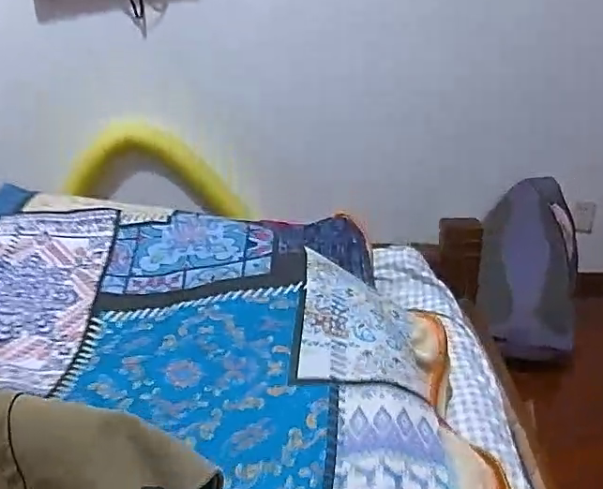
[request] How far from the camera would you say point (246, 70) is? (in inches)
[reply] approximately 53.8 in
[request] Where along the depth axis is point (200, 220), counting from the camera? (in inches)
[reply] approximately 27.4 in
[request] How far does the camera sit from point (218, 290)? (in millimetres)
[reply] approximately 583 mm
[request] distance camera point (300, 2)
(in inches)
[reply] approximately 51.5 in
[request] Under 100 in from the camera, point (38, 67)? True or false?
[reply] true
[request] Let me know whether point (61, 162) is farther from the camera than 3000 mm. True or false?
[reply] false
